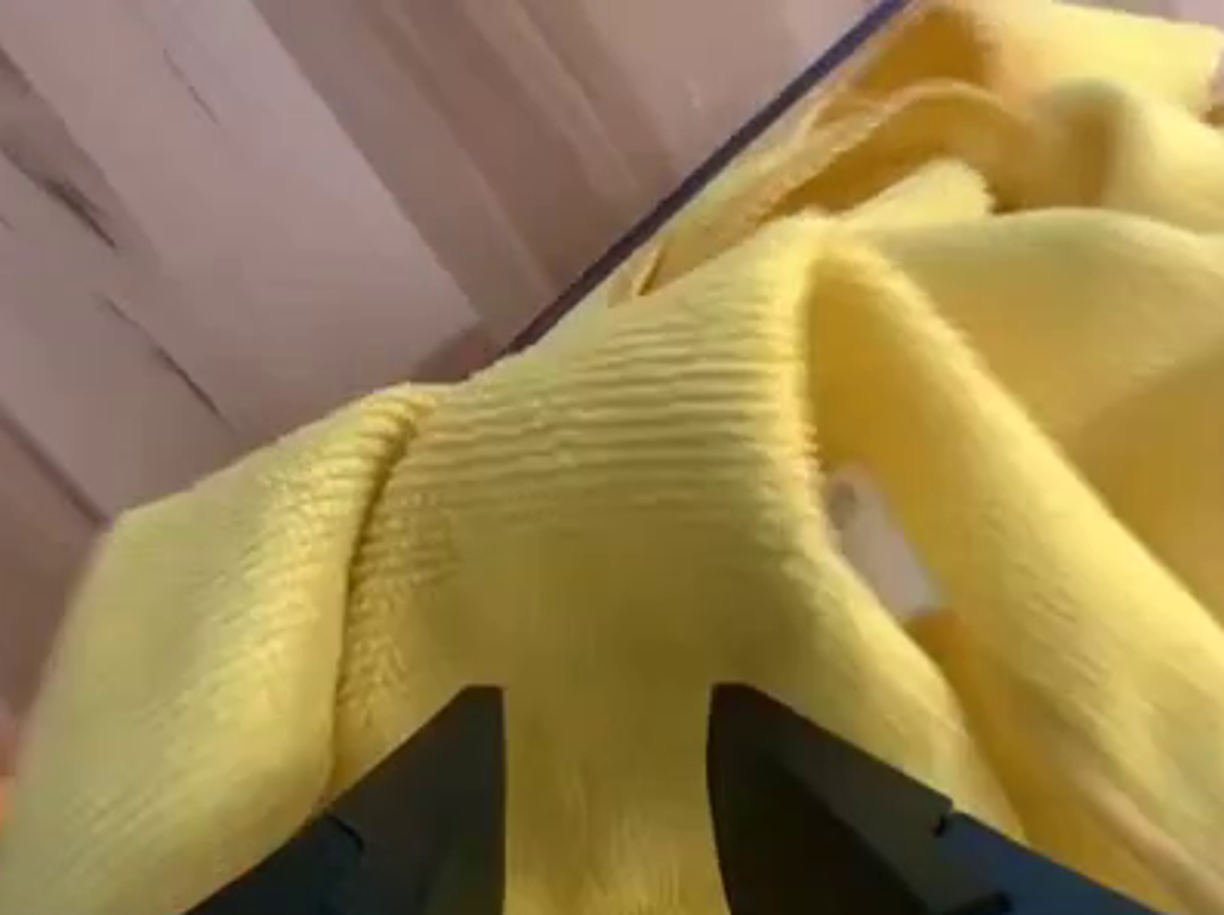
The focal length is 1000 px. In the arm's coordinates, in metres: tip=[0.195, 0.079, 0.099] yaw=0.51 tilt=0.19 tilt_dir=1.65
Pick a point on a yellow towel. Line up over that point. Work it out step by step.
Yellow towel: pixel (608, 728)
Where the gripper would land: (620, 722)
Offset right in the image ≈ -0.001 m
Offset up in the image ≈ -0.002 m
Image right, in the arm's axes = (cos(yaw), sin(yaw)) = (cos(0.51), sin(0.51)) = (0.873, 0.488)
Image up, in the arm's axes = (-sin(yaw), cos(yaw)) = (-0.488, 0.873)
Move = offset right × image right + offset up × image up = -0.001 × (0.873, 0.488) + (-0.002) × (-0.488, 0.873) = (0.000, -0.002) m
Goal = tip + move = (0.195, 0.079) + (0.000, -0.002) = (0.195, 0.077) m
Length of the move = √(0.000² + (-0.002)²) = 0.002 m
Lined up to begin with (within 0.02 m)? 0.002 < 0.02, so yes
